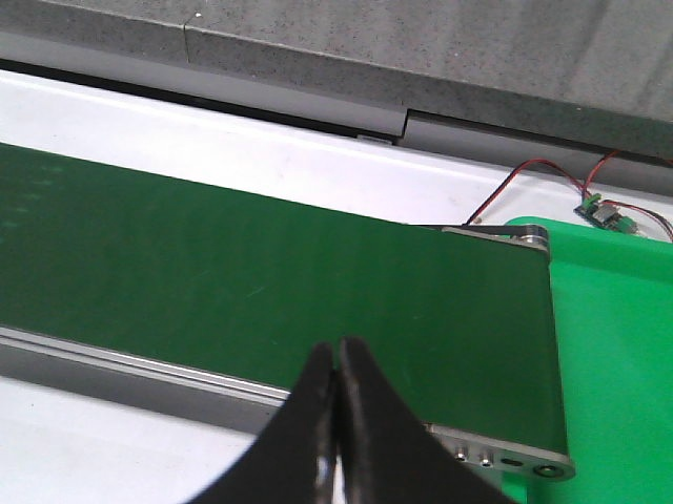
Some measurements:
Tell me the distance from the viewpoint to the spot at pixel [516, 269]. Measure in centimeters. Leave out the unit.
36.2
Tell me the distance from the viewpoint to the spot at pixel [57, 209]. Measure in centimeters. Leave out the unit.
36.1
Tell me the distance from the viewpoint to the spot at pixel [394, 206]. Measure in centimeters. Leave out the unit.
49.4
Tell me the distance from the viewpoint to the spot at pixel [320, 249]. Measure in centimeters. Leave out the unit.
35.9
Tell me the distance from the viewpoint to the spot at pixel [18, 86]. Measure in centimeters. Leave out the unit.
56.0
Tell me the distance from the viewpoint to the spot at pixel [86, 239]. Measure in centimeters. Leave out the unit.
34.5
